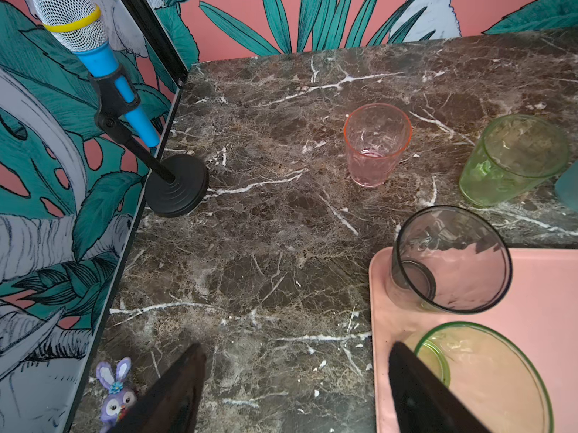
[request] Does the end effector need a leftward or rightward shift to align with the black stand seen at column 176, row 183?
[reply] My answer: left.
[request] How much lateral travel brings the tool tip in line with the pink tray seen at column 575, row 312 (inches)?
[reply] Roughly 12.8 in to the right for the pink tray seen at column 575, row 312.
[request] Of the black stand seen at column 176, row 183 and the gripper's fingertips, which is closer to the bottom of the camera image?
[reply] The gripper's fingertips are closer to the bottom edge than the black stand seen at column 176, row 183.
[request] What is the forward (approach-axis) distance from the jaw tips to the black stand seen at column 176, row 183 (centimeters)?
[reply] 34.3 cm from the fingertips.
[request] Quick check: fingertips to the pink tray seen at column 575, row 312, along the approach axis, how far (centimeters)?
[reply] The pink tray seen at column 575, row 312: 14.2 cm.
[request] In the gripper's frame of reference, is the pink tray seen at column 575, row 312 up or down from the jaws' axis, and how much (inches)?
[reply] The gripper's vertical error to the pink tray seen at column 575, row 312, expressed in its own frame, is 5.3 in down.
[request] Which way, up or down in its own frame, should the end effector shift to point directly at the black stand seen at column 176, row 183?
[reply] For pointing at the black stand seen at column 176, row 183, the required vertical shift in the tool frame is down.
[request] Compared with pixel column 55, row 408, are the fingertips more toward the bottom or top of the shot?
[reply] The fingertips are nearer the top of the shot than pixel column 55, row 408.
